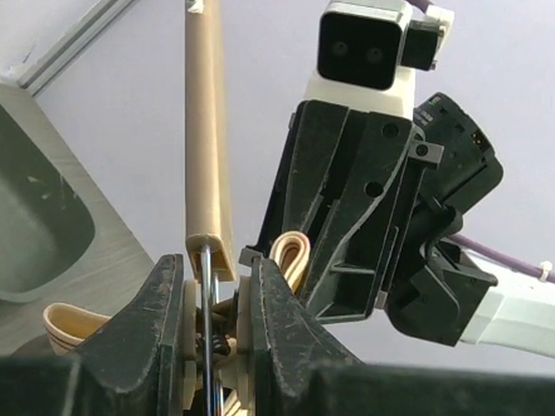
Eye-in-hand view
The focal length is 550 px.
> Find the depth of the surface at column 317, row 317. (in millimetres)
About 246 millimetres from the camera.
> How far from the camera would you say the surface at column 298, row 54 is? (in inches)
About 32.6 inches from the camera.
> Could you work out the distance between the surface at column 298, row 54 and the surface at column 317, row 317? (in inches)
About 25.4 inches, straight-line.
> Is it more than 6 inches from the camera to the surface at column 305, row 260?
Yes
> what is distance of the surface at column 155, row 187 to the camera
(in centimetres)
The camera is 86.5 centimetres from the surface at column 155, row 187.
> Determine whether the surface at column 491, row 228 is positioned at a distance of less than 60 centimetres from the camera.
No
